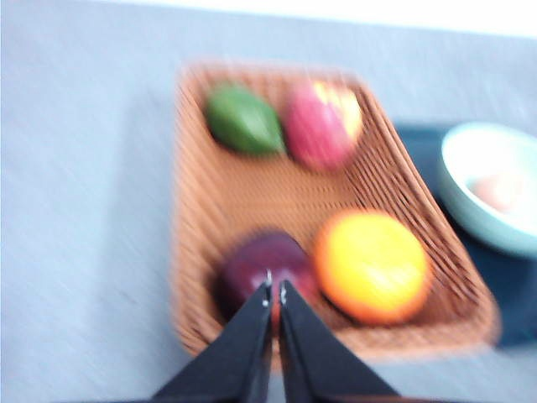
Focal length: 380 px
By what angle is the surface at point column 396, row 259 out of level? ~8°
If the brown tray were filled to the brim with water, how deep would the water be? ~2.2 in
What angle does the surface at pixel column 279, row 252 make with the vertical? ~84°
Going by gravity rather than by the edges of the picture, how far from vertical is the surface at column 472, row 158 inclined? ~31°
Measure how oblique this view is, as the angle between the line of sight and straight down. ~44°
